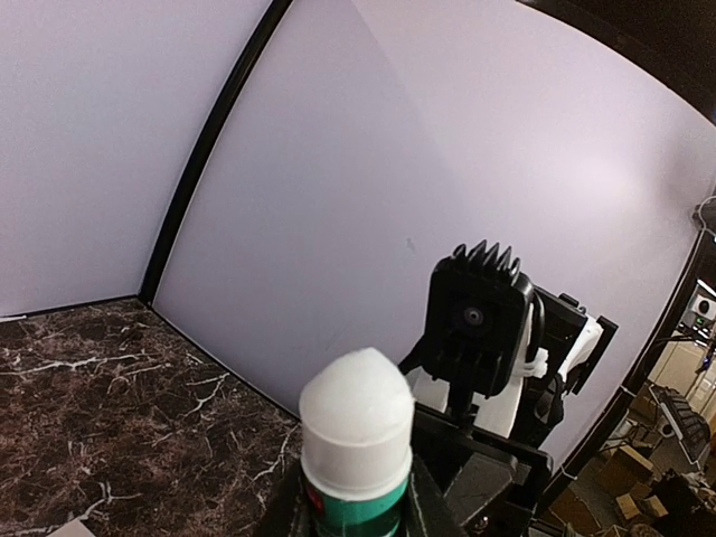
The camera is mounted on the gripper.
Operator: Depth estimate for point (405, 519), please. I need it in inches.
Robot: Roughly 2.9 inches.
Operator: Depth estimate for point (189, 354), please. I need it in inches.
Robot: Roughly 28.2 inches.
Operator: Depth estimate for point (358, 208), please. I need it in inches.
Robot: Roughly 28.1 inches.
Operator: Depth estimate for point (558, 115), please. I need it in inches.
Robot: Roughly 23.3 inches.
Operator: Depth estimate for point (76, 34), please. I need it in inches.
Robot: Roughly 15.6 inches.
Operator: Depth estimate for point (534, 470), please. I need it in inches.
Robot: Roughly 5.6 inches.
